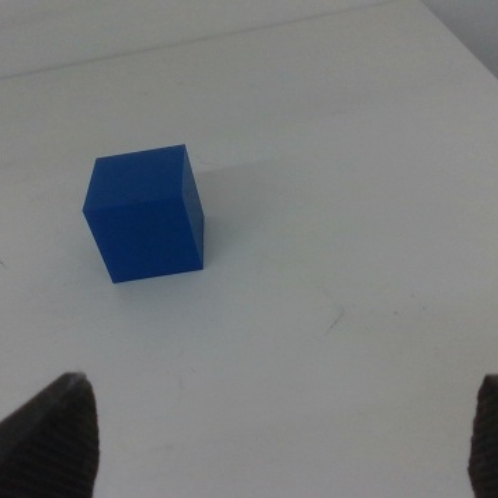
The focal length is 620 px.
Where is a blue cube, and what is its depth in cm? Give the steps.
Pixel: (143, 213)
Endpoints: (133, 152), (154, 277)
Size in the image = √((154 - 133)² + (277 - 152)²) = 127 px
Real size ≈ 7.0 cm
Distance = focal length · real size / size in the image = 620 · 7.0 / 127 = 34.2 cm
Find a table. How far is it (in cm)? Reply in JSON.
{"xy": [392, 208], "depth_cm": 36.1}
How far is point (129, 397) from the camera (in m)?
0.283
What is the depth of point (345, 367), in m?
0.277
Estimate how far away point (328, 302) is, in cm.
31.0
